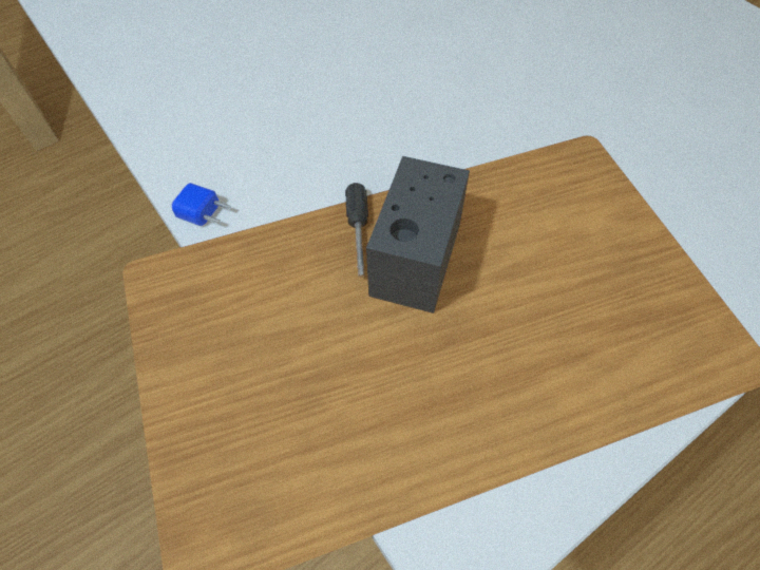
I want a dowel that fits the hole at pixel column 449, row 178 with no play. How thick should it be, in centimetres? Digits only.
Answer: 1.0
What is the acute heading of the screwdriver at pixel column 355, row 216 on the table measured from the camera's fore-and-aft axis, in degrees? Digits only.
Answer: 3
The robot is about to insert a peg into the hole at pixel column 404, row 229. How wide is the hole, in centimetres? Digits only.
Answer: 2.3
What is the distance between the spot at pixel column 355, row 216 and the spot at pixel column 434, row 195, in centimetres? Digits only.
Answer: 9.2
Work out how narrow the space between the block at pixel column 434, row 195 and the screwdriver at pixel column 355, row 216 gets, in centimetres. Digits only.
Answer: 0.8
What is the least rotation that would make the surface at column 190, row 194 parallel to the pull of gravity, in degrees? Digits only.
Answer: 90
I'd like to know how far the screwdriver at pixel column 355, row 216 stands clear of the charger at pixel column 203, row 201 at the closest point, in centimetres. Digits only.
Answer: 11.0
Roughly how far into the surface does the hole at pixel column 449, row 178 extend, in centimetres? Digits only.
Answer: 0.4
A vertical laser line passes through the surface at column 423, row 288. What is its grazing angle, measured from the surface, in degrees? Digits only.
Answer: 0
